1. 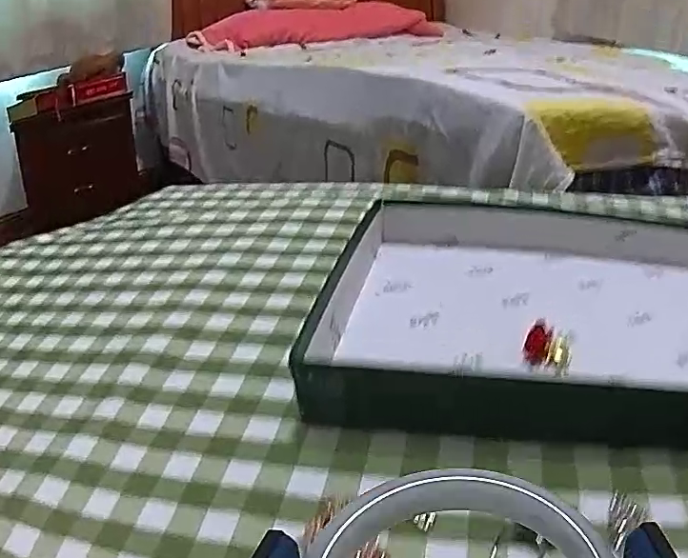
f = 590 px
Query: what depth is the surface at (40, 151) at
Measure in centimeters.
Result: 186.7
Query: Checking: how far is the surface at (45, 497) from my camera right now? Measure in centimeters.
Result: 22.2
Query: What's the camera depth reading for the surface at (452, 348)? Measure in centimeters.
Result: 29.6
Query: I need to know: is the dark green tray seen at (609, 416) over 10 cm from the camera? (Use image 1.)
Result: Yes.
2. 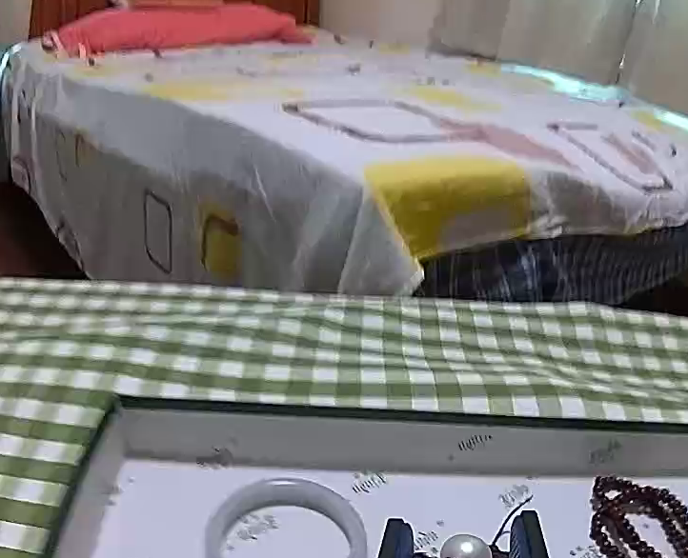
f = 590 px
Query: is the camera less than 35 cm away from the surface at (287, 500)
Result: Yes.
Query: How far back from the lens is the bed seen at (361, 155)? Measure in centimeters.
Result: 55.5
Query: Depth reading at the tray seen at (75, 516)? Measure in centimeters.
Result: 20.7
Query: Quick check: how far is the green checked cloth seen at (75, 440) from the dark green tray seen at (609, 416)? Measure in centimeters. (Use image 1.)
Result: 24.4
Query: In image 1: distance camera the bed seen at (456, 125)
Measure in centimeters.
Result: 70.7
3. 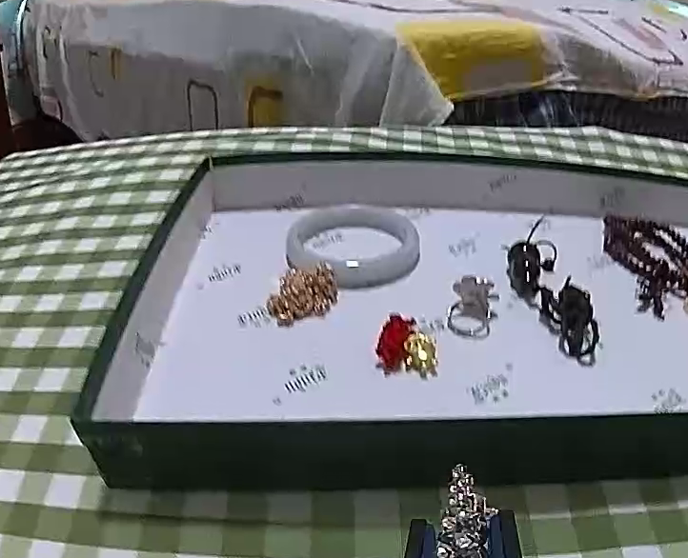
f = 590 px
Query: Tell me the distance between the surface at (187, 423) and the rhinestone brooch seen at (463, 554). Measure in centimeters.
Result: 9.0
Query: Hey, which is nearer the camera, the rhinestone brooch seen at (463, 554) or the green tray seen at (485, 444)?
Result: rhinestone brooch
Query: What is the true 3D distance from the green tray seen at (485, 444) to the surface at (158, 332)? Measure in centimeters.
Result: 15.3
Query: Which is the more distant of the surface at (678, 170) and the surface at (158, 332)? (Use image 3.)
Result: surface at (678, 170)
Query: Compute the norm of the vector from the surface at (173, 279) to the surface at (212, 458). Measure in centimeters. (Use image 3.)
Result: 12.3
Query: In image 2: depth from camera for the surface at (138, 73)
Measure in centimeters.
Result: 112.6
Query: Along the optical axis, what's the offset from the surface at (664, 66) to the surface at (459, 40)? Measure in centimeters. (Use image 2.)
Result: 55.3
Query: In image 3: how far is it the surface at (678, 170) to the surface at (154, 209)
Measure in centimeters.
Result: 45.4
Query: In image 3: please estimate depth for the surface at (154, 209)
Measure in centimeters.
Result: 36.4
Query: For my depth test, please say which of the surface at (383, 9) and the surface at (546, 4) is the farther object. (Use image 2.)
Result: surface at (383, 9)
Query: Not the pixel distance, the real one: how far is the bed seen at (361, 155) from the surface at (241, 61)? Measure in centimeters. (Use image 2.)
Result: 94.5
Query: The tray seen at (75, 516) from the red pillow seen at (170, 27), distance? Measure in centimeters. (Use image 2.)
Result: 193.4
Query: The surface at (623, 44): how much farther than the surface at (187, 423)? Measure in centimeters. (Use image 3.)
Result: 72.6
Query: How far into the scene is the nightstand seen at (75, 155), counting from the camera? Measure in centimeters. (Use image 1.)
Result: 194.4
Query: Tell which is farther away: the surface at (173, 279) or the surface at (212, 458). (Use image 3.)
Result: surface at (173, 279)
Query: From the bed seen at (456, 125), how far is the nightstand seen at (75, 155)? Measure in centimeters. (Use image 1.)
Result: 169.1
